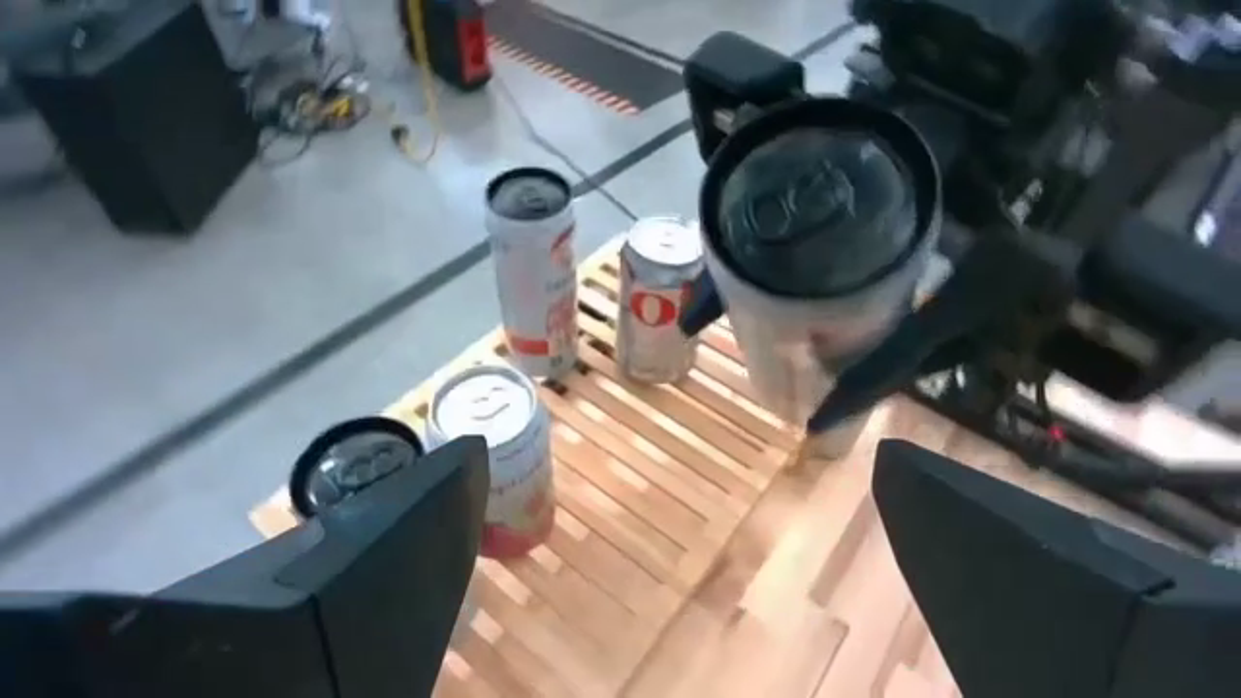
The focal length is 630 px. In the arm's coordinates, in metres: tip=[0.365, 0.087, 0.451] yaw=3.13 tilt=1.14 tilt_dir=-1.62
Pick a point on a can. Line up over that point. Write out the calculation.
Can: at (815, 253)
Spot straight below the gripper: below the image
Error right in the image ≈ 0.041 m
Error up in the image ≈ 0.073 m
Image right, in the arm's axes = (cos(yaw), sin(yaw)) = (cos(3.13), sin(3.13)) = (-1.000, 0.012)
Image up, in the arm's axes = (-sin(yaw), cos(yaw)) = (-0.012, -1.000)
Move = error right * image right + error up * image up = 0.041 * (-1.000, 0.012) + 0.073 * (-0.012, -1.000) = (-0.042, -0.073) m
New position = tip + move = (0.365, 0.087) + (-0.042, -0.073) = (0.323, 0.014) m
Length of the move = sqrt((-0.042)^2 + (-0.073)^2) = 0.084 m
Already lined up (within 0.02 m)? 0.084 >= 0.02, so no
